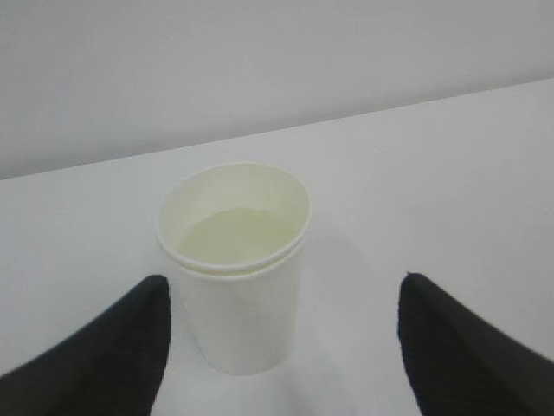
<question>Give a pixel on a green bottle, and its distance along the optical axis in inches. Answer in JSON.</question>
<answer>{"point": null, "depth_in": null}</answer>
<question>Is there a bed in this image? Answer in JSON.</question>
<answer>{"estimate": false}</answer>
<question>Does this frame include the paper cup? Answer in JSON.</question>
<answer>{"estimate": true}</answer>
